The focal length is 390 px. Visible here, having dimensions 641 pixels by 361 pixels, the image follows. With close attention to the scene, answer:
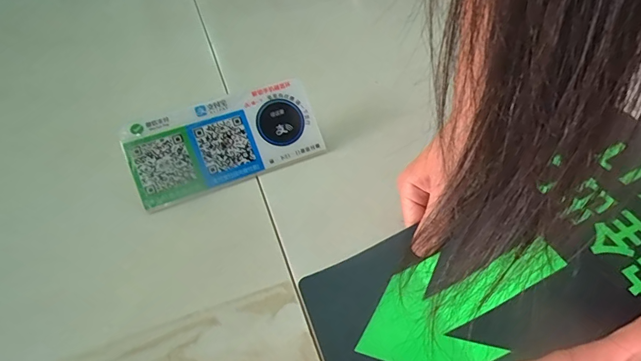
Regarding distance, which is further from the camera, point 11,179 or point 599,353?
point 11,179

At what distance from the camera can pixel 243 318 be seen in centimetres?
29.2

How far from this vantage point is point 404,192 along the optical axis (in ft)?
1.049

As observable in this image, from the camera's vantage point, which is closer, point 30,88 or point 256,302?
point 256,302

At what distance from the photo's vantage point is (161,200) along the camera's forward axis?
0.388m

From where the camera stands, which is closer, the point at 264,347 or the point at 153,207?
the point at 264,347

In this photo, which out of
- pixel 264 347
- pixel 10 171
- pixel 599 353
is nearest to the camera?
pixel 599 353

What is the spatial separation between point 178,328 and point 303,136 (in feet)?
0.756

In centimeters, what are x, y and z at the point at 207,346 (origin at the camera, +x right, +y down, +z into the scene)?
(-8.1, 11.8, 27.8)

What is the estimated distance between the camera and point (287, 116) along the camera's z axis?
43.0cm

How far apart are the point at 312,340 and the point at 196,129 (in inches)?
9.61

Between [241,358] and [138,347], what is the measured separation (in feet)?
0.255

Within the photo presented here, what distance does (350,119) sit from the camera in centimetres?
49.8

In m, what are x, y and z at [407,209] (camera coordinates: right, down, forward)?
(0.071, 0.024, 0.316)

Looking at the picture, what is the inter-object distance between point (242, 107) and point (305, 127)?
7.1 cm

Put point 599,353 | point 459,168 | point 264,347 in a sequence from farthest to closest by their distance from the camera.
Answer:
point 459,168 > point 264,347 > point 599,353

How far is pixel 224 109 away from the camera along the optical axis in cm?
41.3

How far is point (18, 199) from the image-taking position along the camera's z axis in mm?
685

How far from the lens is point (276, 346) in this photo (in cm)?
27.5

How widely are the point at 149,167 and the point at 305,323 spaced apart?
0.225 m

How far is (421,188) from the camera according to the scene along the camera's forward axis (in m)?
0.313

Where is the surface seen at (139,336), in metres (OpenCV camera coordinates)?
(-0.133, 0.114, 0.286)

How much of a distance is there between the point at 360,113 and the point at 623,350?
0.370 m
